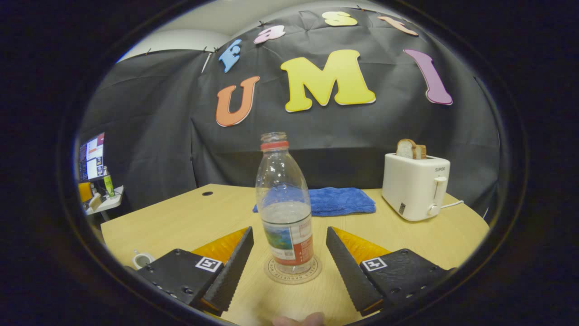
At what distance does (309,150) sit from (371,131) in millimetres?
254

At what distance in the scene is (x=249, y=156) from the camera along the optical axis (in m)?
0.703

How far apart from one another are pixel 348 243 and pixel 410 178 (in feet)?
0.881

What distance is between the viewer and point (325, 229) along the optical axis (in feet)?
0.977

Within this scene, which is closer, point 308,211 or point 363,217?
point 308,211

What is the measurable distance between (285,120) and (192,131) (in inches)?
27.60

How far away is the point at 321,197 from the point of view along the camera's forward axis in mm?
419

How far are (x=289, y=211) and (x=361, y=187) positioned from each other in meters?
0.483

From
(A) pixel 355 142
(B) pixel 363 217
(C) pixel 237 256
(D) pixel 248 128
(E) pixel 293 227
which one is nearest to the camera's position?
(C) pixel 237 256

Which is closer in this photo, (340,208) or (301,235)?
(301,235)

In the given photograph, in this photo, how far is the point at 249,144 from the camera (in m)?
0.681

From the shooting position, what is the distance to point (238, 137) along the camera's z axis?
27.61 inches

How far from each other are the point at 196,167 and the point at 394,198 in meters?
1.072

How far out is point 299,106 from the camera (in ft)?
1.775

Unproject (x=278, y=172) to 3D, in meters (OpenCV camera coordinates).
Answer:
(-0.009, -0.006, 0.154)

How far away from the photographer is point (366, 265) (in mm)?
66

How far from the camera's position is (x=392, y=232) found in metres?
0.235

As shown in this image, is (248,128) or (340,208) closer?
(340,208)

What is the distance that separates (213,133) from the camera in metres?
0.770

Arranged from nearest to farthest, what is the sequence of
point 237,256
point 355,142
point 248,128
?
point 237,256 < point 355,142 < point 248,128

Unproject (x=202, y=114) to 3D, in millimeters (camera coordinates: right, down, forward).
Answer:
(-560, -473, 793)

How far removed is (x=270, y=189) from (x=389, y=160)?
0.389 metres

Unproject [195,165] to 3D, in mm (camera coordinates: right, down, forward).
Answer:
(-632, -94, 881)
